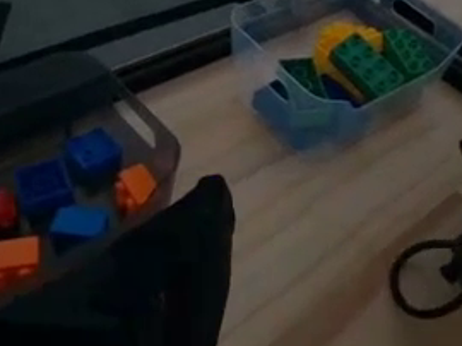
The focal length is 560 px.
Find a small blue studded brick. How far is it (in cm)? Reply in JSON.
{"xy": [93, 153], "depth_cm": 41.1}
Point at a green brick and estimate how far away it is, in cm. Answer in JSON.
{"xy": [360, 62], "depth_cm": 48.7}
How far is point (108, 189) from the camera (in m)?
0.418
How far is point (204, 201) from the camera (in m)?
0.090
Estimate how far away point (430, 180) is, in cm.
49.1
